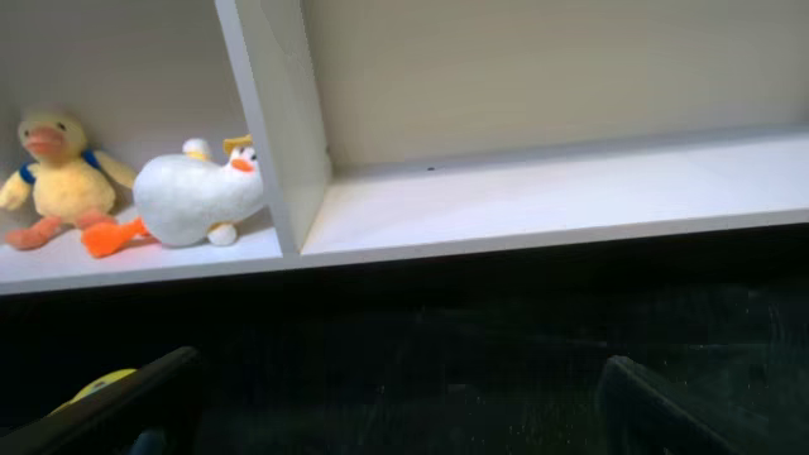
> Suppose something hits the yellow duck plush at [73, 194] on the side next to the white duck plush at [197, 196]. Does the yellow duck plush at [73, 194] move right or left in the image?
Left.
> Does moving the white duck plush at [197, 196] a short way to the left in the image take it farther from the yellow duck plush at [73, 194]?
No.
